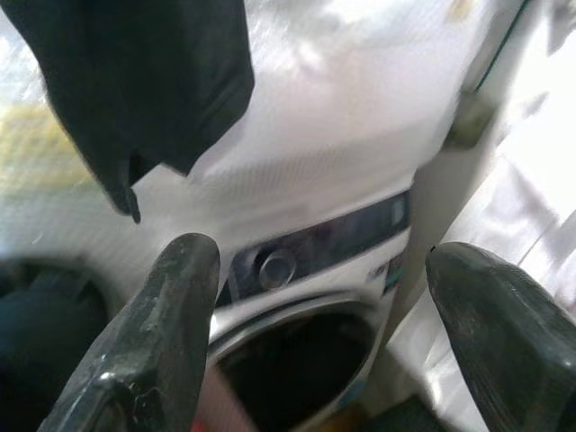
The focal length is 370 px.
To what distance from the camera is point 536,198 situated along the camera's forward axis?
0.46 meters

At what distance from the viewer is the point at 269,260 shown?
1.584 feet

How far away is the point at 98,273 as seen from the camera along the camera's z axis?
34.7 centimetres

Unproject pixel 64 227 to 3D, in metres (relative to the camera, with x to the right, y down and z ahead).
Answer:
(-0.196, 0.008, 0.310)

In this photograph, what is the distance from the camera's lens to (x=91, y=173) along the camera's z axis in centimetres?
29.2

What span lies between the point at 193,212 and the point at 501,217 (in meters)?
0.41

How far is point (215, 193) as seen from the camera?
371 millimetres

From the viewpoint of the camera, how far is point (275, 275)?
50.1 centimetres

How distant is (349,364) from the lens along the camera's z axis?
0.78 meters

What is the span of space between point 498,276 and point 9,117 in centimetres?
31.2

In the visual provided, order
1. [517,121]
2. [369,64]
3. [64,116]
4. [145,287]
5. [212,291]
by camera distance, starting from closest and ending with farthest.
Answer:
[145,287]
[212,291]
[64,116]
[369,64]
[517,121]

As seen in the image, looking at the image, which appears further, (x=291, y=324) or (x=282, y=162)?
(x=291, y=324)

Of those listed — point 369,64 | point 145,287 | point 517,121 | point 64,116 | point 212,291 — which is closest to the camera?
point 145,287

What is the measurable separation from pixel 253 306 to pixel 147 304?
448mm

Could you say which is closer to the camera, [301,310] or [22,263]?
[22,263]

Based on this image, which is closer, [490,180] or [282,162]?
[282,162]

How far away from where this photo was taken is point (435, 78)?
0.45 m

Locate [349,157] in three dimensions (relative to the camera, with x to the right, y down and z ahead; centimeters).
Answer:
(7.1, -7.3, 44.4)

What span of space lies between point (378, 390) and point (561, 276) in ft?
1.83

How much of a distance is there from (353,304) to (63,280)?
454mm

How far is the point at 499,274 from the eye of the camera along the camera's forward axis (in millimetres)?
73

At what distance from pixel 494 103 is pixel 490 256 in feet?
1.68

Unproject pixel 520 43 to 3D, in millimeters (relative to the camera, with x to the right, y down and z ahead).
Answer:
(292, -223, 457)
